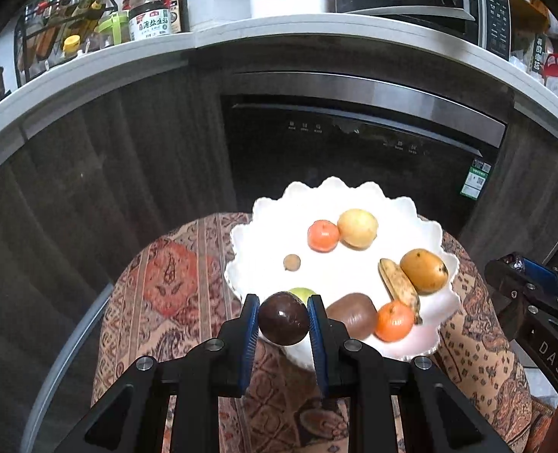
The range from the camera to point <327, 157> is 47.6 cm.
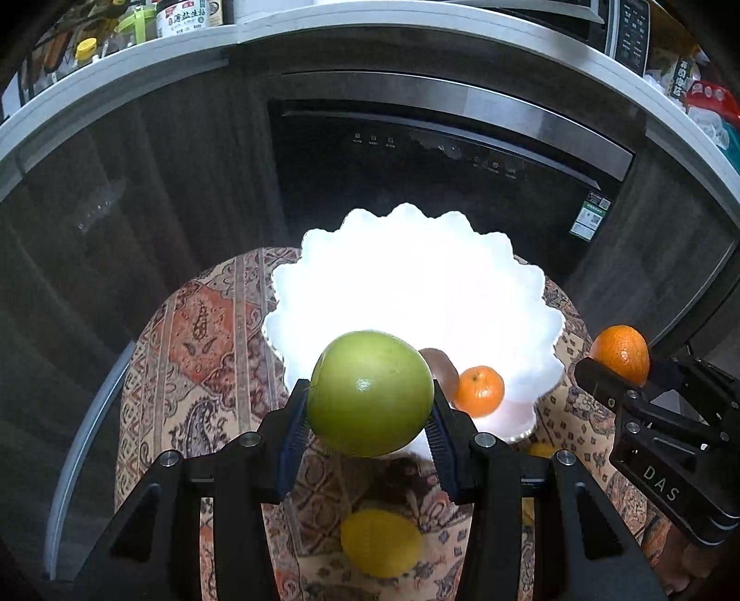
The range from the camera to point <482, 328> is 30.2 cm.
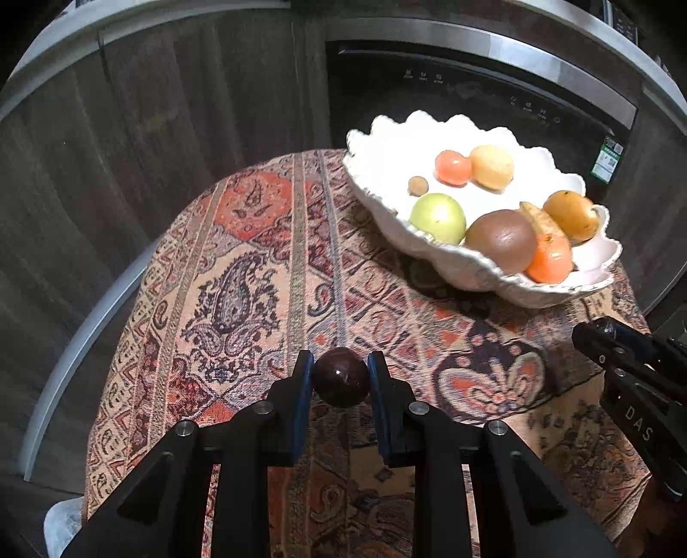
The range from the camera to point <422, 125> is 27.5 cm.
